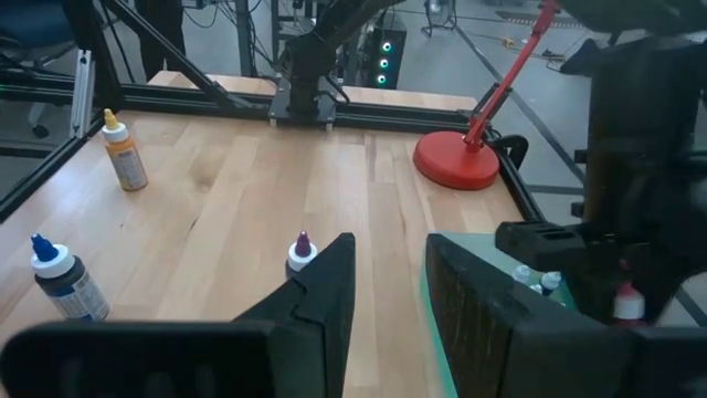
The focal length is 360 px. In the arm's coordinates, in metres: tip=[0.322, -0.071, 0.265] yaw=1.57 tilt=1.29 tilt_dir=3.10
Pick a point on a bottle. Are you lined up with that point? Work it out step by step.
Bottle: at (64, 281)
Going straight down, the gripper lands: below the image
Error right in the image ≈ -0.244 m
Error up in the image ≈ 0.133 m
Image right, in the arm's axes = (cos(yaw), sin(yaw)) = (cos(1.57), sin(1.57)) = (0.001, 1.000)
Image up, in the arm's axes = (-sin(yaw), cos(yaw)) = (-1.000, 0.001)
Move = error right × image right + error up × image up = -0.244 × (0.001, 1.000) + 0.133 × (-1.000, 0.001) = (-0.133, -0.244) m
New position = tip + move = (0.322, -0.071) + (-0.133, -0.244) = (0.189, -0.315) m
Length of the move = √((-0.133)² + (-0.244)²) = 0.278 m
Lined up (within 0.02 m)? 0.278 ≥ 0.02, so no
